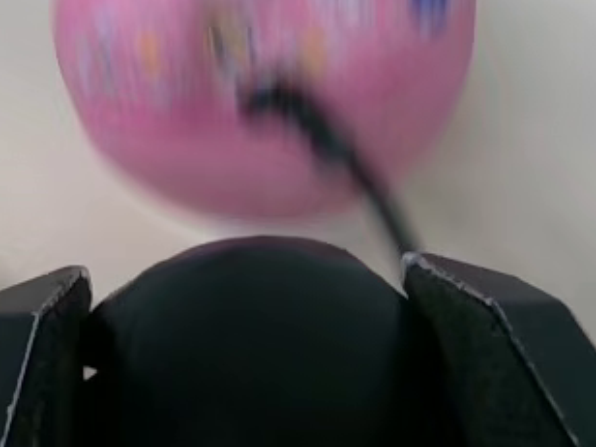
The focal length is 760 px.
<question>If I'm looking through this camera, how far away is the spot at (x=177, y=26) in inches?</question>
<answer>10.7 in</answer>
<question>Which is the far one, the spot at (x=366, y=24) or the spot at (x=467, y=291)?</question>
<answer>The spot at (x=366, y=24)</answer>
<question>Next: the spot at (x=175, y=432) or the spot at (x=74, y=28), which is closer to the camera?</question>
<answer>The spot at (x=175, y=432)</answer>
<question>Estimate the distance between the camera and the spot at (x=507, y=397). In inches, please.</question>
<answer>2.8 in</answer>
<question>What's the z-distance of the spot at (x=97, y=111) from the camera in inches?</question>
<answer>11.2 in</answer>
